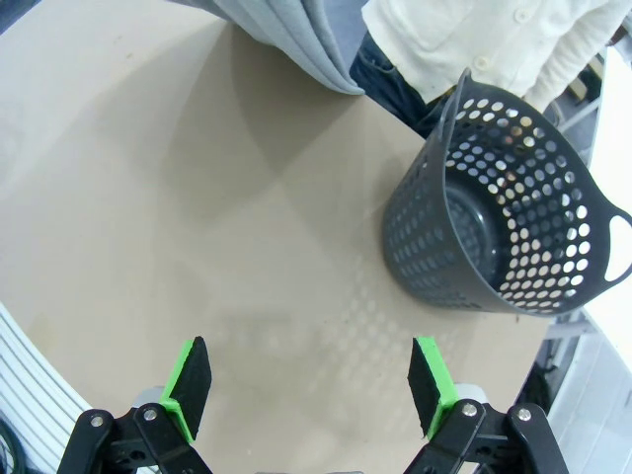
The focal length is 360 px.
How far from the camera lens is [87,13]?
0.472 metres

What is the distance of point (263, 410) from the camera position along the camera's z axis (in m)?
0.389

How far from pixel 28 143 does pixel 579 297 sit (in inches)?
29.74

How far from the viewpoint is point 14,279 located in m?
0.358

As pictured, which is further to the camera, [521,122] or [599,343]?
[599,343]

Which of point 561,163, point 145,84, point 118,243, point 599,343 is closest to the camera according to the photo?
point 561,163

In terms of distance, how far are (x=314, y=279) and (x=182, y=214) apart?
184mm

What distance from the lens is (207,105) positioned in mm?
467

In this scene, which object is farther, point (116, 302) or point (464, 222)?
point (464, 222)

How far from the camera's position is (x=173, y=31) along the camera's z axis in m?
0.490

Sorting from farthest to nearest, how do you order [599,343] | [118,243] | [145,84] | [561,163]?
[599,343] → [145,84] → [118,243] → [561,163]

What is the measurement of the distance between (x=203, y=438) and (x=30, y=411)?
9.70 inches

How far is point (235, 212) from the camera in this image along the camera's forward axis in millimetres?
439

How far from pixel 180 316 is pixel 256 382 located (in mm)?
119

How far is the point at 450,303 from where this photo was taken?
0.375 meters

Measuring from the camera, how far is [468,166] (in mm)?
461

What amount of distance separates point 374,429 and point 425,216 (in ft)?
0.900

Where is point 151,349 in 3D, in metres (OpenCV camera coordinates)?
(-0.194, 0.121, 0.381)

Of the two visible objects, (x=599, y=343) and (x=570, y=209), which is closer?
(x=570, y=209)

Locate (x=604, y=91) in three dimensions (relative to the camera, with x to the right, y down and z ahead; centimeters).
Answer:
(87.7, -47.2, 75.2)

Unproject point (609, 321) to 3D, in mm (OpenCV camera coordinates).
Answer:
(600, 153, 543)

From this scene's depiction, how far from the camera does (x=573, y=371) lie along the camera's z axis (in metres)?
1.336

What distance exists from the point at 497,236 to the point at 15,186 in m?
0.719
